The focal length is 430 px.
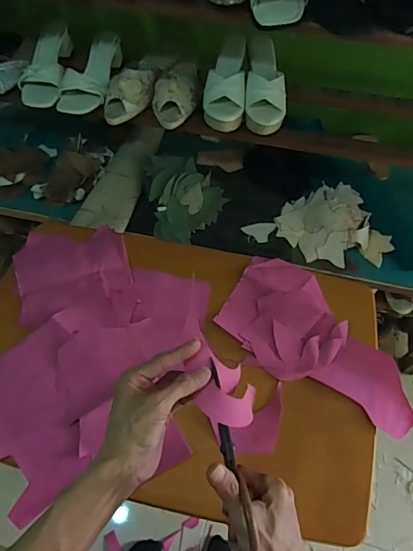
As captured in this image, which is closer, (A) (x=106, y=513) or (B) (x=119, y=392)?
(A) (x=106, y=513)

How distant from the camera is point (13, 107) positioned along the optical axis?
1.197 m

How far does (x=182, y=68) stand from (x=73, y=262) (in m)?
0.501

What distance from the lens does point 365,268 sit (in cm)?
101.6

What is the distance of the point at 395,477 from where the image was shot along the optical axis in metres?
1.318

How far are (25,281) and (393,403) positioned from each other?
2.361ft

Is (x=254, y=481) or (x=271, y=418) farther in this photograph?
(x=271, y=418)

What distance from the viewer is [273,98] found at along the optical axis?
33.46 inches

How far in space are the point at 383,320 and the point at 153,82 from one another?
117.3cm

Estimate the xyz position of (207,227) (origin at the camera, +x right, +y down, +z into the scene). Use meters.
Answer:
(0.004, -0.115, 1.033)

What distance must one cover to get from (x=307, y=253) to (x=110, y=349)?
0.520 m

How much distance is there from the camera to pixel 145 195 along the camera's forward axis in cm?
104.1

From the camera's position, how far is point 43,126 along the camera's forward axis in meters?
1.201

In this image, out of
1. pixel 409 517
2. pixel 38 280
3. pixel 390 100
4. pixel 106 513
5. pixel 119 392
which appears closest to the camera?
pixel 106 513

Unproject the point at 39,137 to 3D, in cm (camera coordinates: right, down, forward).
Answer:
(-46.8, -38.6, 119.3)

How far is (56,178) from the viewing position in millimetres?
1073

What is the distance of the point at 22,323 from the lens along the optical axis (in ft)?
2.636

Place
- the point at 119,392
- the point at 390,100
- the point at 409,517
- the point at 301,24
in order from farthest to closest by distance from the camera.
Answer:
the point at 409,517, the point at 390,100, the point at 301,24, the point at 119,392

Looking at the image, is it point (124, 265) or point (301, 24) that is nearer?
point (301, 24)

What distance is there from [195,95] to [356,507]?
802 millimetres

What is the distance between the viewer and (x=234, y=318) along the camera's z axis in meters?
0.813

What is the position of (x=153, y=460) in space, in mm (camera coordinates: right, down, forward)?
(-53, 184, 423)

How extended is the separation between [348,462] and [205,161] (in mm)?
825
